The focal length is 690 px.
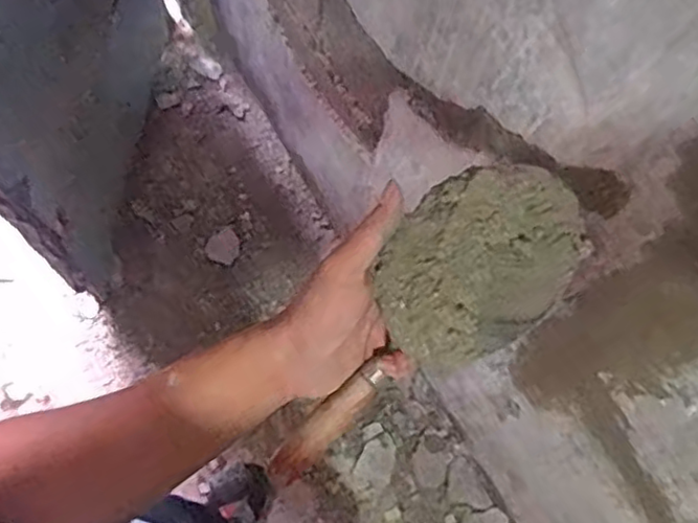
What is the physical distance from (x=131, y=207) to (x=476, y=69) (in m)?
1.077

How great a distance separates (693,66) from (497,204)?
0.148 meters

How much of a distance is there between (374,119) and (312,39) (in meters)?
0.190

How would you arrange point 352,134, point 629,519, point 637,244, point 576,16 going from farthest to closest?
1. point 352,134
2. point 629,519
3. point 637,244
4. point 576,16

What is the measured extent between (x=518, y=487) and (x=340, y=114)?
75.7cm

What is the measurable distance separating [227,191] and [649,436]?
3.886 feet

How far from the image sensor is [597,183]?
602 mm

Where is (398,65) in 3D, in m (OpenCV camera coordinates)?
(0.060, -0.239, 0.838)

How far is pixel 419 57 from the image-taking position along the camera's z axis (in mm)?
787

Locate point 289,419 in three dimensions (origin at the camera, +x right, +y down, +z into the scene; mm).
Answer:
(-129, 341, 1474)

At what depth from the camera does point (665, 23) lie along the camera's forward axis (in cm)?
45.5

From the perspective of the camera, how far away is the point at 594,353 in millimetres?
755

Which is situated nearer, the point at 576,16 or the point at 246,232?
the point at 576,16

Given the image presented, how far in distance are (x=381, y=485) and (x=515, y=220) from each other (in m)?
1.082

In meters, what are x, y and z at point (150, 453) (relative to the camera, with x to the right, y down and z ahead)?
(-0.125, 0.121, 0.428)

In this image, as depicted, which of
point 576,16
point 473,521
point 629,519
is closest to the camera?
point 576,16

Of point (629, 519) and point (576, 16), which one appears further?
point (629, 519)

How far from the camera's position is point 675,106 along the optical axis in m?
0.479

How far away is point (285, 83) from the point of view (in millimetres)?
1327

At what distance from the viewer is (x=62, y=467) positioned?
1.371 feet

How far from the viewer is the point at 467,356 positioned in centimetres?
43.8

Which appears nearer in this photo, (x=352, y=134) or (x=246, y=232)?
(x=352, y=134)

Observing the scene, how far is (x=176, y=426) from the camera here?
1.414 ft
